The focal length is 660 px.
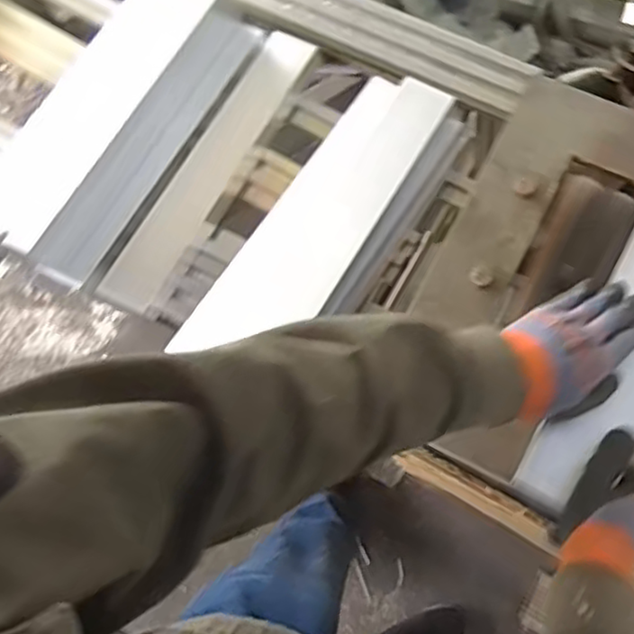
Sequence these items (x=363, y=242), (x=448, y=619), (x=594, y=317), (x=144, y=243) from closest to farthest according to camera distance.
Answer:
(x=594, y=317)
(x=363, y=242)
(x=144, y=243)
(x=448, y=619)

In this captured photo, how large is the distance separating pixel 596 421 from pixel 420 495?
99.9cm

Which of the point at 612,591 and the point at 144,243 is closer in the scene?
the point at 612,591

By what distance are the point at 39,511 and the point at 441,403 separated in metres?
0.265

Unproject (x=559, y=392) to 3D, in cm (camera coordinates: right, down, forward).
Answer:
(20.1, 6.2, 51.7)

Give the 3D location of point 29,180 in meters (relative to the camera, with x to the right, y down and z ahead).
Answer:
(-0.380, -0.195, 1.011)

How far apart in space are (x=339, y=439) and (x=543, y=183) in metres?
0.487

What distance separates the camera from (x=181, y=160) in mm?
1061

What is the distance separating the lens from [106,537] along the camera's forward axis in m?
0.305

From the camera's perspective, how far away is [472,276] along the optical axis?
0.744m

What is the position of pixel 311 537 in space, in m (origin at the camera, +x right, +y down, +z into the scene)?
(0.004, 0.290, 0.926)

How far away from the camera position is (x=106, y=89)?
1019mm

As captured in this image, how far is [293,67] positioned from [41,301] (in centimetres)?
100.5

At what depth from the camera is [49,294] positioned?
178.4cm

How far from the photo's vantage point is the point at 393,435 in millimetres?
467

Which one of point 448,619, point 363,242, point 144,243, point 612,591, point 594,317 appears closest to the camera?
point 612,591

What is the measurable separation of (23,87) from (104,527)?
6.671 feet

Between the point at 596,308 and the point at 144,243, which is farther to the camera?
the point at 144,243

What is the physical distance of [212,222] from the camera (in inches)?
41.58

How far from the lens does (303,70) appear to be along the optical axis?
3.490 ft

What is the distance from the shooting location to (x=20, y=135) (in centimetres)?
102.1

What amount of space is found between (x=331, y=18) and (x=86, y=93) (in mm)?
426

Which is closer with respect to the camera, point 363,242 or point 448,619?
point 363,242
